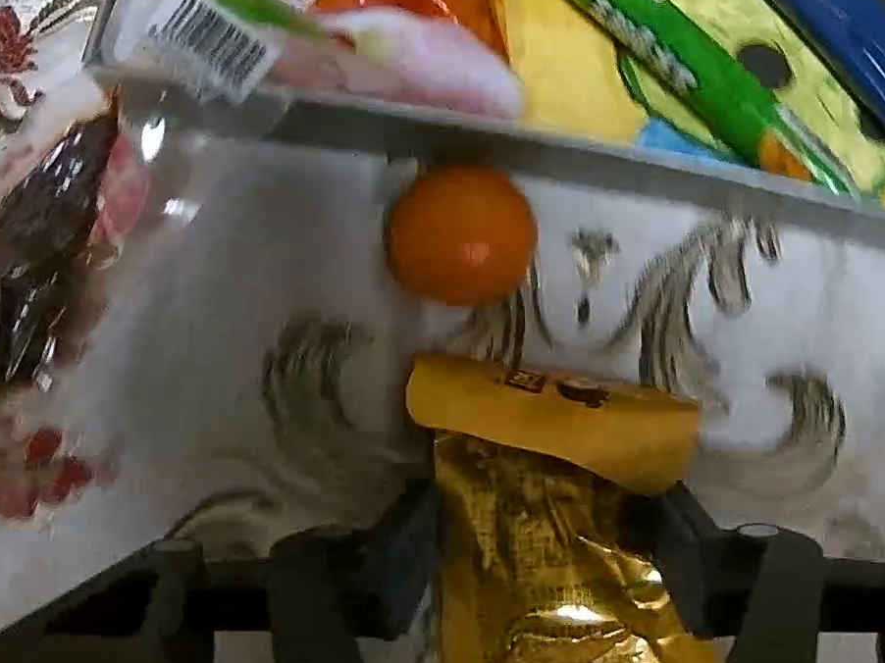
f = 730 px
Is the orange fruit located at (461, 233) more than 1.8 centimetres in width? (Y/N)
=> Y
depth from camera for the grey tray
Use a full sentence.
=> The grey tray is at a depth of 15.1 centimetres.
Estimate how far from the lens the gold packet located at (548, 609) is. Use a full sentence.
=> The depth of the gold packet located at (548, 609) is 13.2 centimetres.
